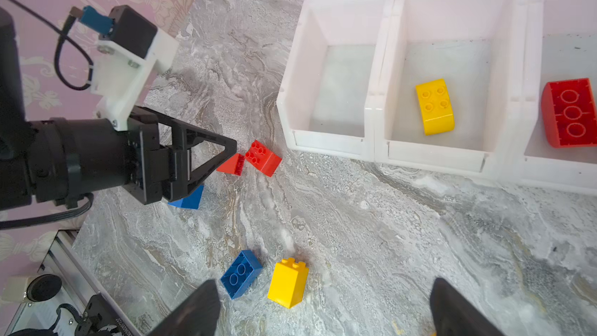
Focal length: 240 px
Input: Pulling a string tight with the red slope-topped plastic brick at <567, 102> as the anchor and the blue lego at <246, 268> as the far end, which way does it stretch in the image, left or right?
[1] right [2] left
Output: [2] left
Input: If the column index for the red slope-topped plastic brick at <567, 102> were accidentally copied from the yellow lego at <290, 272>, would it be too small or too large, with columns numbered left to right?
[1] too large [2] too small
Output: [2] too small
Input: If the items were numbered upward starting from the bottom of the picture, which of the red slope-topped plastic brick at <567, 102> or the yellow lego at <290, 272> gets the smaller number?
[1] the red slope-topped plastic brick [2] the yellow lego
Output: [2] the yellow lego
